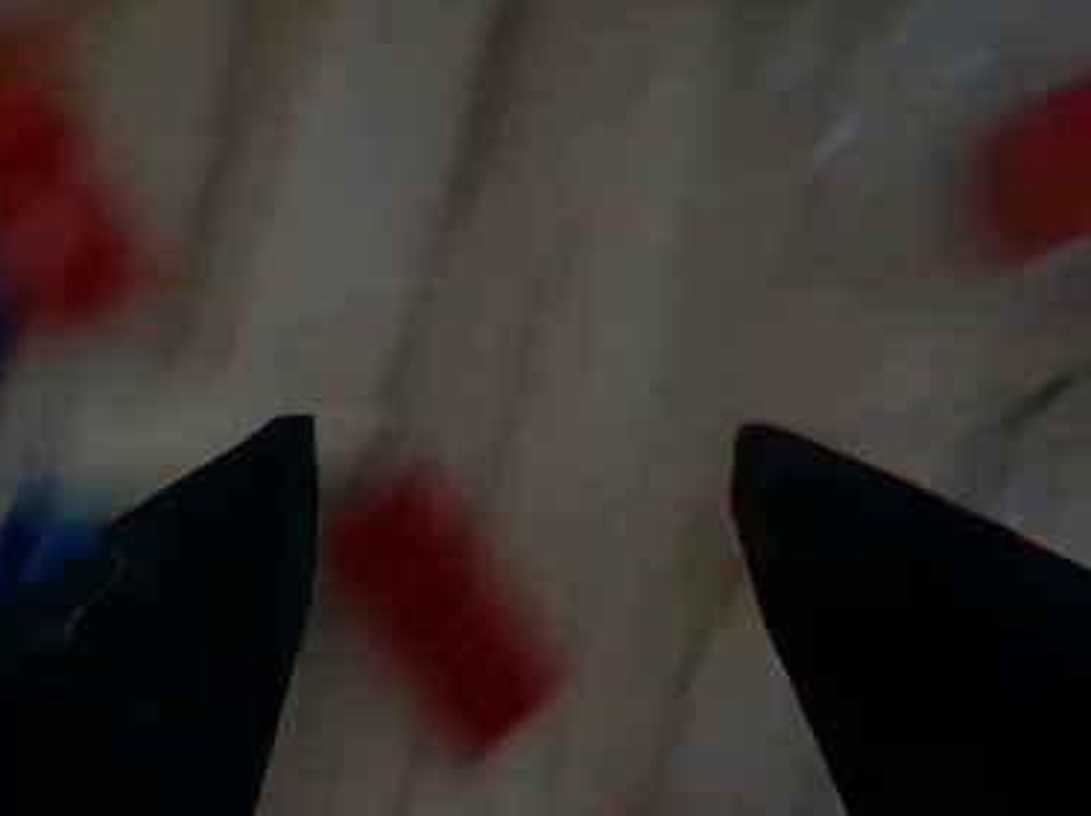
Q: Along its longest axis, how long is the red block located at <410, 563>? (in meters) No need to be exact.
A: Around 0.07 meters long.
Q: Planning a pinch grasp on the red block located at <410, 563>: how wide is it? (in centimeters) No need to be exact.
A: My estimate is 3 centimeters.
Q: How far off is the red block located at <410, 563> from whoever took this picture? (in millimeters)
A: Its depth is about 252 millimeters.
